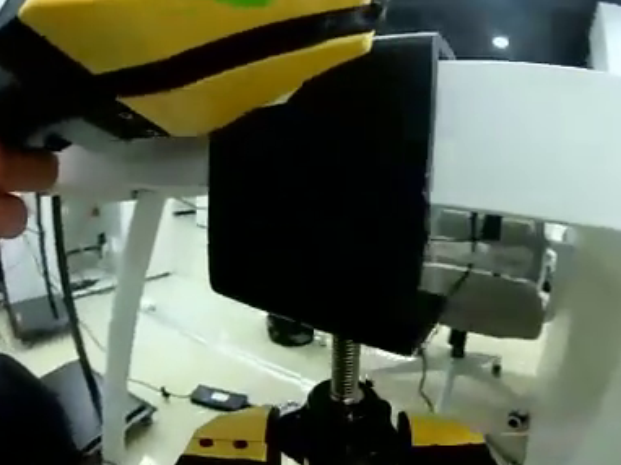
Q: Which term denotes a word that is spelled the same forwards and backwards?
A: A palindrome
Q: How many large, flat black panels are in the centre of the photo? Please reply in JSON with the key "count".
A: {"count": 1}
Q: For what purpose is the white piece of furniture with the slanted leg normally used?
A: It is normally used as a surface on which to work or place items.
Q: i need the depth for point 532,425
I need it in cm. Round it.
A: about 77 cm
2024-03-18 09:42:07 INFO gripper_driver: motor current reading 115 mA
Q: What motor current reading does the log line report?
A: The log line reports a motor current reading of 115 mA.
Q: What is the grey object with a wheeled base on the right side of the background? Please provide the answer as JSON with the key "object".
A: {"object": "office chair"}
Q: Say the depth of the spot at 338,436. I need it in cm. Round it.
A: about 9 cm
